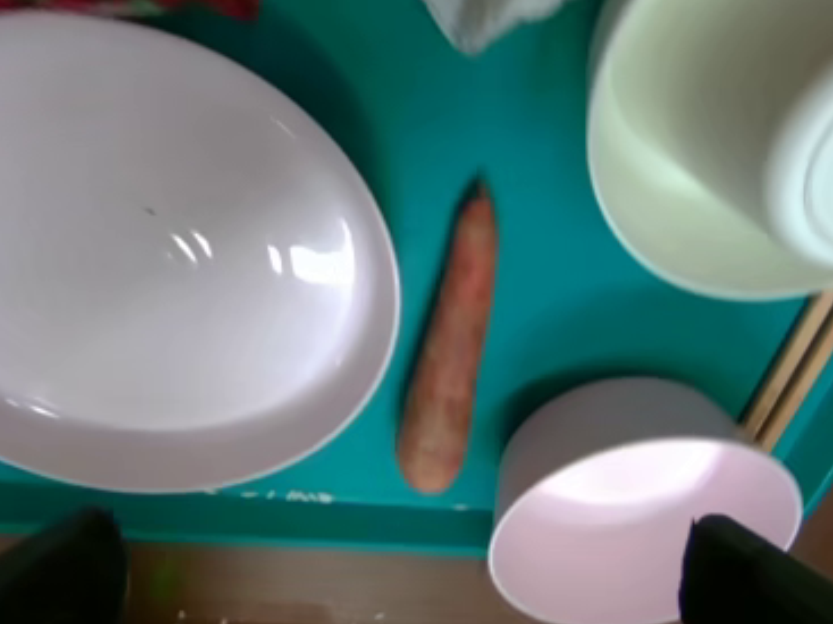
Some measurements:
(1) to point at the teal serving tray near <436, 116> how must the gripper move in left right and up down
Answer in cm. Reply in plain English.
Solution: To point right at the teal serving tray, I need to shift 1.0 centimetres right and 1.7 centimetres up.
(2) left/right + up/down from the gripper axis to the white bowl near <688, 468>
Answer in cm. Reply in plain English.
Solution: The in-plane displacement from the gripper axis to the white bowl near <688, 468> amounts to 12.6 centimetres right and 14.7 centimetres down.
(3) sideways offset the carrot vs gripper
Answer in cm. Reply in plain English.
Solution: The lateral offset of the carrot from the gripper fingertips is 1.4 centimetres right.
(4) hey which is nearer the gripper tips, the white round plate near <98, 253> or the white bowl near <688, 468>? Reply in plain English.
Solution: Between the white round plate near <98, 253> and the white bowl near <688, 468>, the closer to the fingers is the white round plate.
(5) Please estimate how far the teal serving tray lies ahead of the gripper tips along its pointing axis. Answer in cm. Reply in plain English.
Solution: To be level with the teal serving tray, the gripper must still advance 15.9 centimetres.
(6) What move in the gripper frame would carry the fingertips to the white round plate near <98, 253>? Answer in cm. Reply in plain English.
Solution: The TCP reaches the white round plate near <98, 253> after a tool-frame translation of 10.3 centimetres left, 2.9 centimetres down and 15.6 centimetres forward.
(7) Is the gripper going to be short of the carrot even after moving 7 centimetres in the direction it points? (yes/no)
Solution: yes
